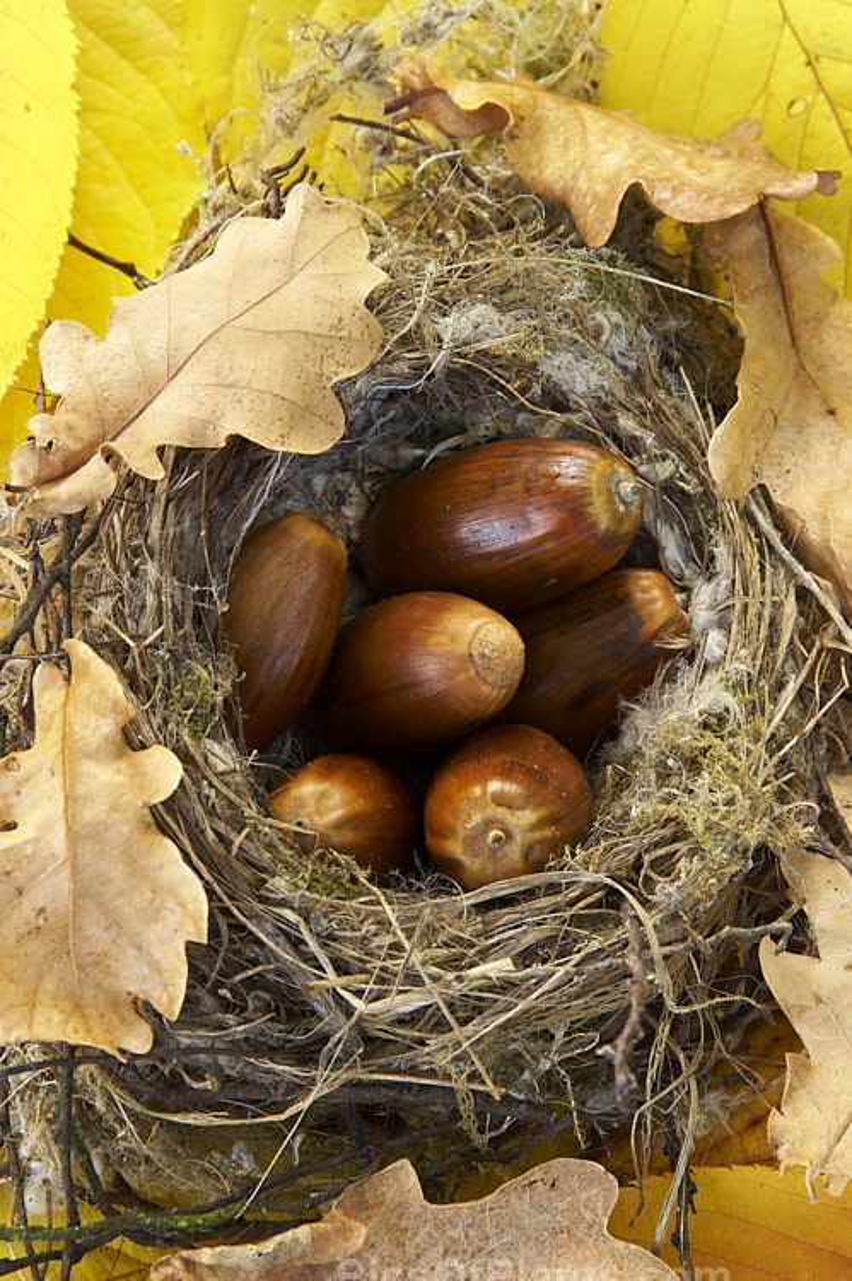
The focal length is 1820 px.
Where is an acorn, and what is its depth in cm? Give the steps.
Location: (504, 521)
Opposite edges: (361, 549), (641, 497)
Size in pixels = √((641 − 361)² + (549 − 497)²) = 285 px
True size ≈ 3.4 cm
Distance from the camera = focal length × true size ÷ size in pixels = 1820 × 3.4 ÷ 285 = 21.7 cm
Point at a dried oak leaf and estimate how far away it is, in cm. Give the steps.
Location: (601, 151)
Opposite edges: (390, 103), (830, 192)
Size in pixels = √((830 − 390)² + (192 − 103)²) = 449 px
True size ≈ 5.0 cm
Distance from the camera = focal length × true size ÷ size in pixels = 1820 × 5.0 ÷ 449 = 20.3 cm
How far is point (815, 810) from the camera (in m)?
0.20
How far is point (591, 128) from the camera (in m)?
0.21
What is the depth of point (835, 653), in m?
0.21
